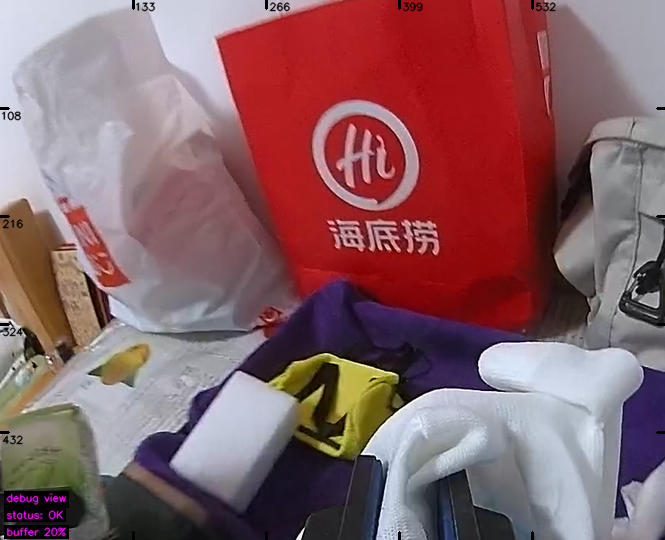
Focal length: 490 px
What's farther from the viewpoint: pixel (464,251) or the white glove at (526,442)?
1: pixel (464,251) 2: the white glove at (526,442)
1
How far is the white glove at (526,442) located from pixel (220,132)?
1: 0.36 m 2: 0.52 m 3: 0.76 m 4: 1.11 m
2
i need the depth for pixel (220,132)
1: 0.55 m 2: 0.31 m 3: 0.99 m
1
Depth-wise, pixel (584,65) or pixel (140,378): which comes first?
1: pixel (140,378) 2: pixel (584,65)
2
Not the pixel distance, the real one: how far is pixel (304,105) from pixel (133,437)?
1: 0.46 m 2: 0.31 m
2
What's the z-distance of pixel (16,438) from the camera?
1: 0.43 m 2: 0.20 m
2
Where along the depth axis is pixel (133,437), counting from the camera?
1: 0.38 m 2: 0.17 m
1
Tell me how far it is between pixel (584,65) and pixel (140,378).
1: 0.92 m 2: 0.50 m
2
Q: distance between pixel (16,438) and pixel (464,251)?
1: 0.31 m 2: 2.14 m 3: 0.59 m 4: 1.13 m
1
